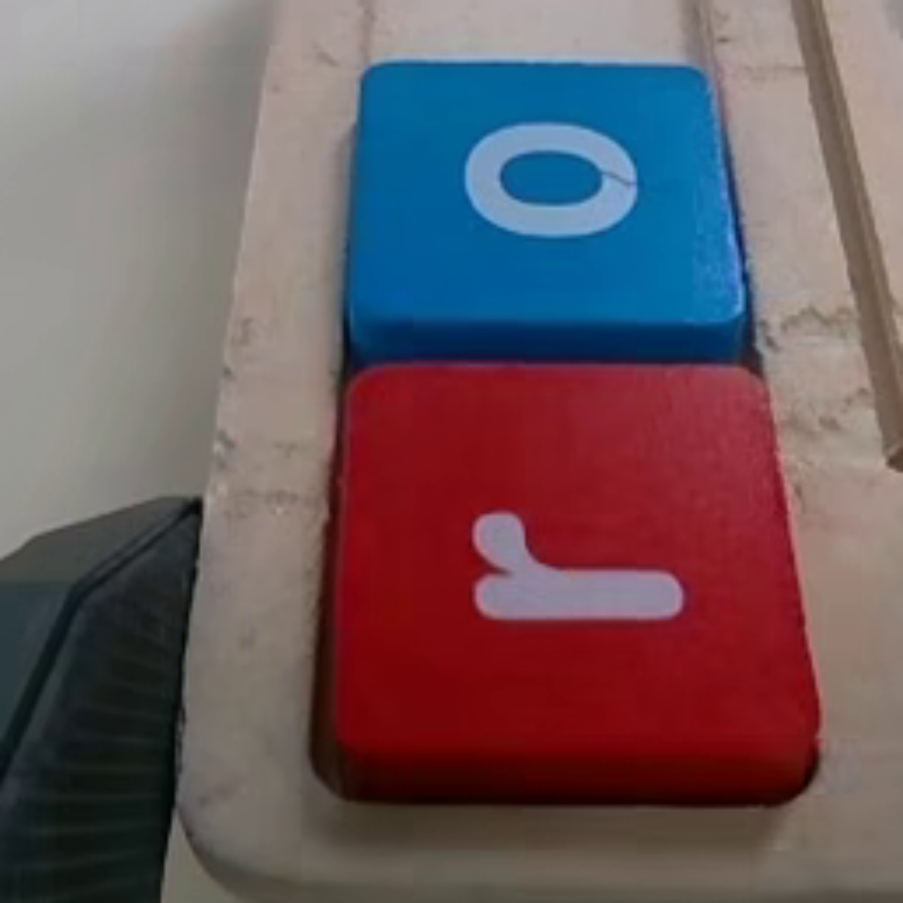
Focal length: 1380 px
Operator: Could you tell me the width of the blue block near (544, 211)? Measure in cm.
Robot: That'd be about 3.0cm.
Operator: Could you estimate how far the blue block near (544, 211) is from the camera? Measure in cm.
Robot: 10.6cm.
